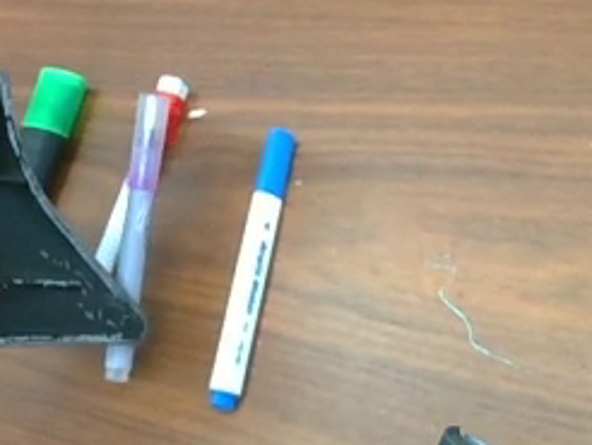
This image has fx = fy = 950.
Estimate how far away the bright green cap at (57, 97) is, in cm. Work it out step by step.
True size: about 3.0 cm
Edges: (47, 128), (66, 71)
Size in pixels = sqrt((66 - 47)^2 + (128 - 71)^2) = 60 px
Distance = focal length * true size / size in pixels = 950 * 3.0 / 60 = 47.5 cm
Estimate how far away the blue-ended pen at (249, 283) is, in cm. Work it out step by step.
True size: about 12.3 cm
Edges: (221, 410), (283, 131)
Size in pixels = sqrt((283 - 221)^2 + (410 - 131)^2) = 286 px
Distance = focal length * true size / size in pixels = 950 * 12.3 / 286 = 40.9 cm
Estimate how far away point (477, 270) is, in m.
0.358
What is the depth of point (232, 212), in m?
0.417
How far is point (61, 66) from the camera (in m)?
0.490
